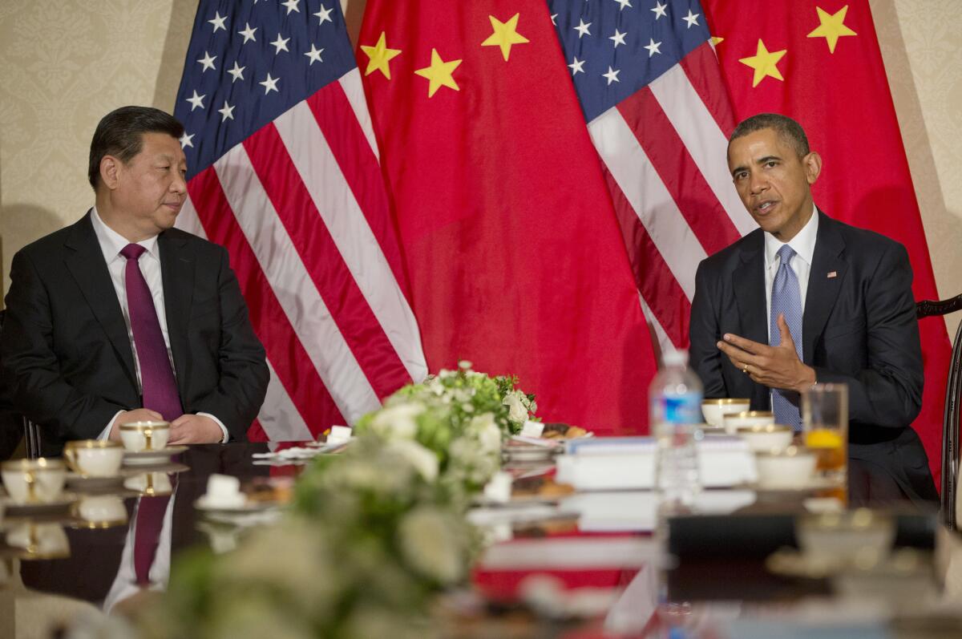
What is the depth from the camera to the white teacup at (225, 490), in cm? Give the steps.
Edges: (196, 502), (247, 502)
Actual span across the view ~ 6.3 cm
Span in the image = 247 - 196 = 51 px
Focal length ~ 2210 px
Distance = focal length * actual span / span in the image = 2210 * 6.3 / 51 = 273.0 cm
